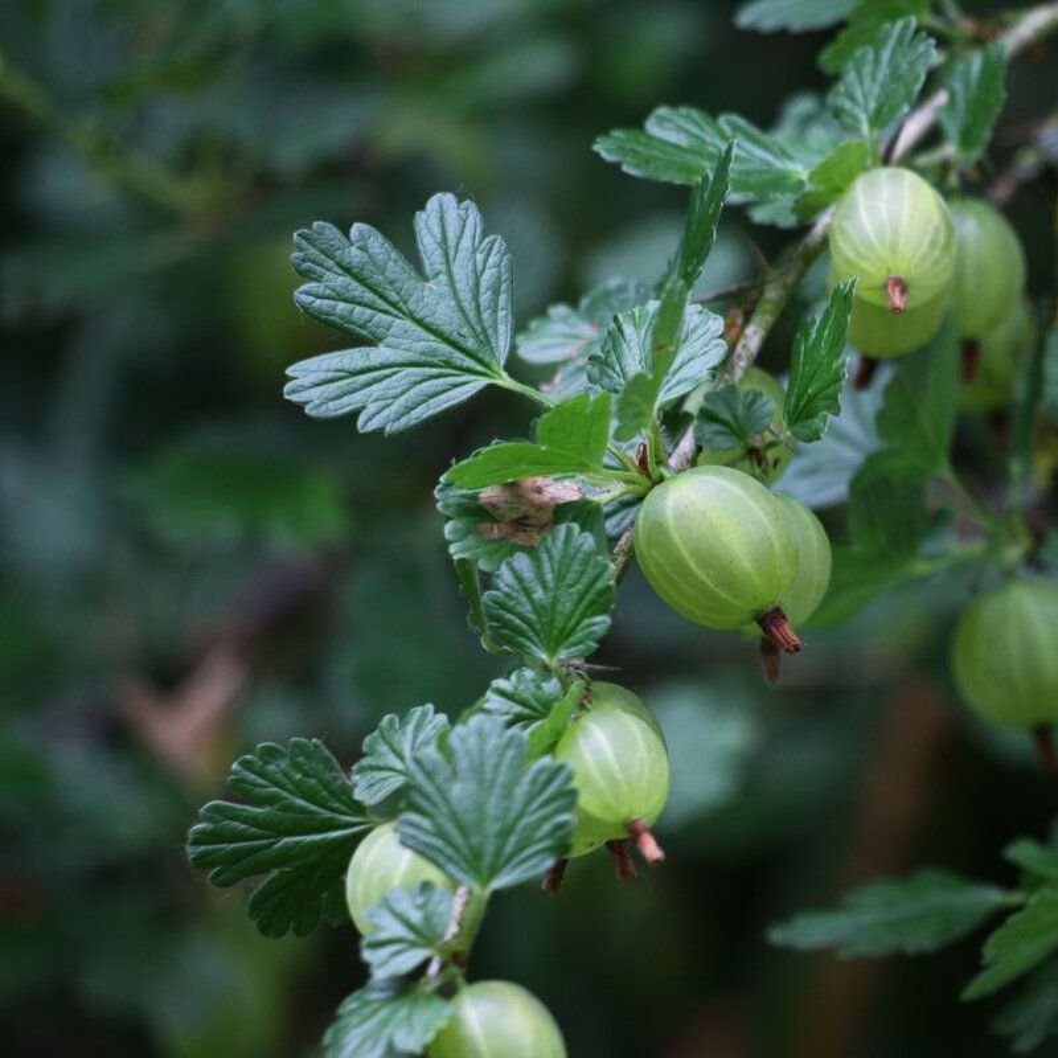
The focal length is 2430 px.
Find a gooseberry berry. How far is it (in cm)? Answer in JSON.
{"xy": [720, 550], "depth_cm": 24.8}
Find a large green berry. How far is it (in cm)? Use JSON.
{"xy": [614, 766], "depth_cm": 24.2}
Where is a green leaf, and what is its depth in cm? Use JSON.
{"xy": [404, 316], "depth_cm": 27.1}
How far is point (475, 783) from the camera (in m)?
0.237
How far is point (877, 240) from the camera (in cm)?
26.9
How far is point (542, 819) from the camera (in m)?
0.236
